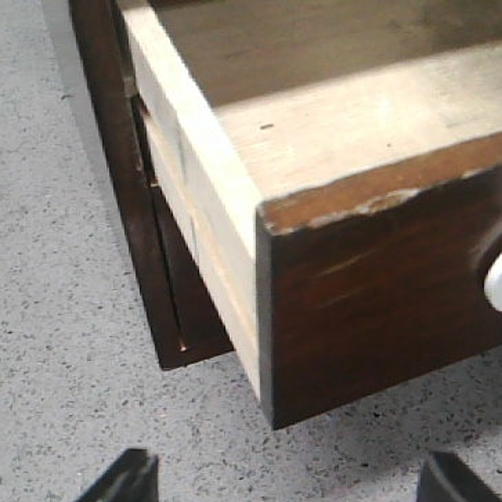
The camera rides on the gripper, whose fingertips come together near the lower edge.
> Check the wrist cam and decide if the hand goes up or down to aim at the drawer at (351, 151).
Up.
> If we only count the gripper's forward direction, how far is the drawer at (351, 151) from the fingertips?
17.5 cm.
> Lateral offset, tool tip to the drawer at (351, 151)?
Right: 2.8 cm.
